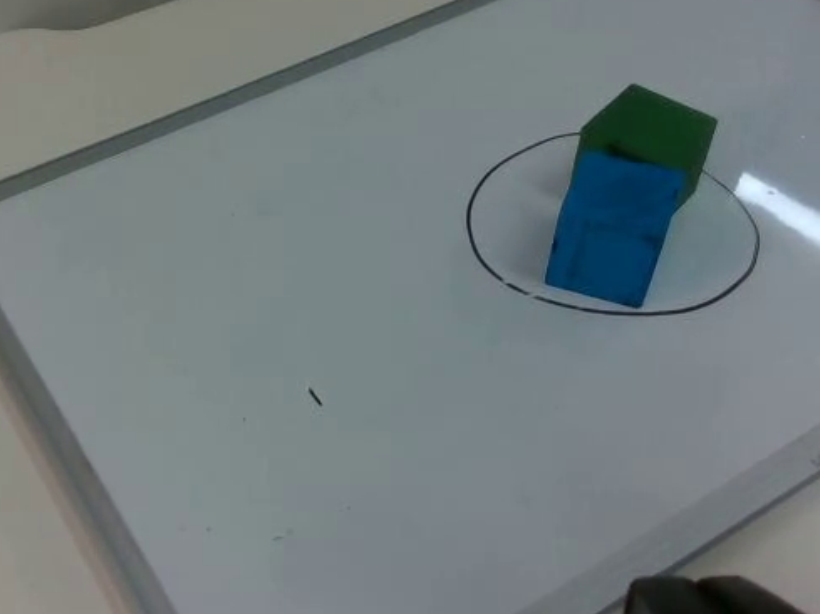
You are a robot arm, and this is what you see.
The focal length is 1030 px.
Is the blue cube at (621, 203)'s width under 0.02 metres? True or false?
False
